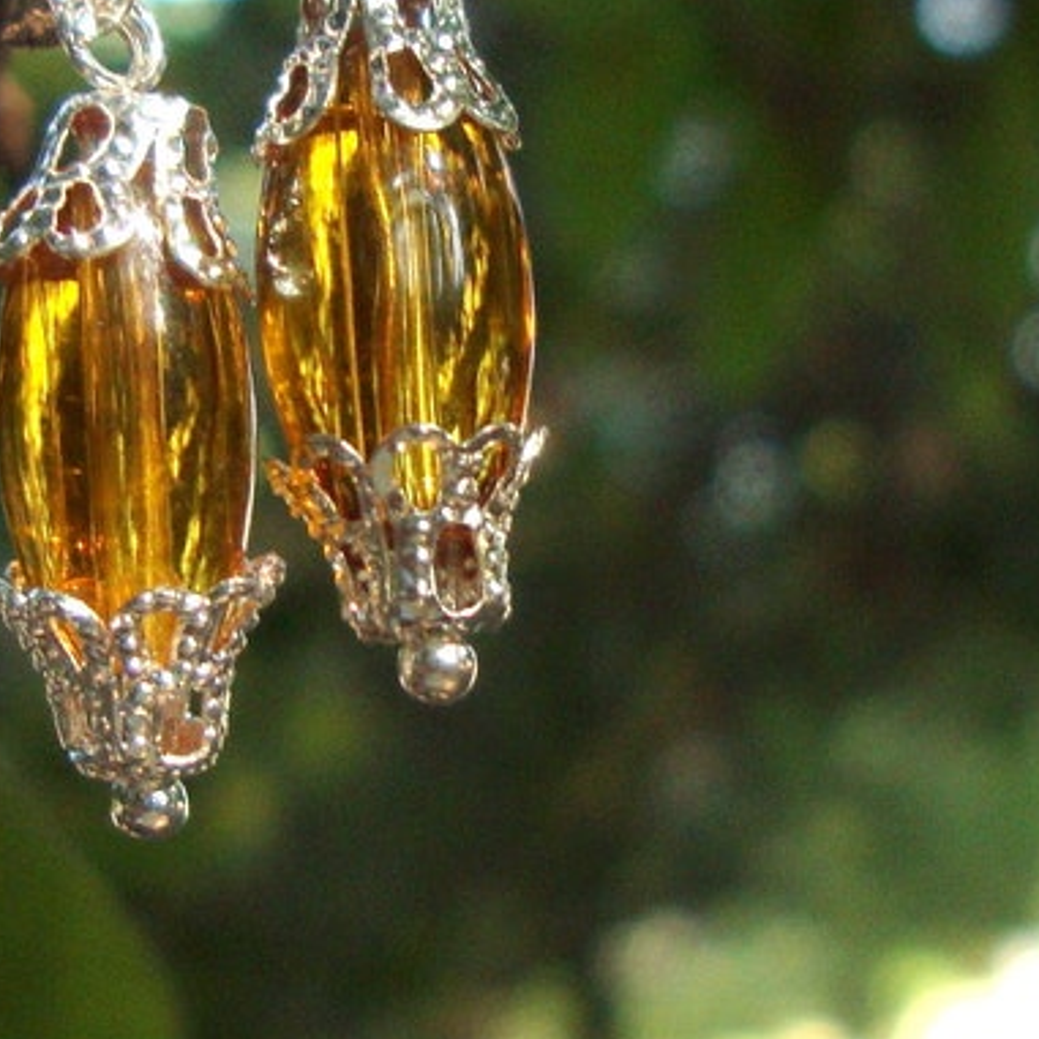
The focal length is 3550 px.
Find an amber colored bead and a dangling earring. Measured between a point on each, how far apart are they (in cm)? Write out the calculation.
Amber colored bead: pixel (394, 276), depth ≈ 11.5 cm
Dangling earring: pixel (121, 317), depth ≈ 11.4 cm
Gap across the image ≈ 0.9 cm
Depth gap = 11.5 - 11.4 = 0.1 cm
Straight-line distance = √(gap across the image² + depth gap²) = √(0.9² + 0.1²) = 0.9 cm
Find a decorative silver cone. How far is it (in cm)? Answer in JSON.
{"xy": [140, 683], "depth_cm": 11.2}
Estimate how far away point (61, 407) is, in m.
0.11
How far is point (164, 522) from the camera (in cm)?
11.4
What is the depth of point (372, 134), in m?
0.12
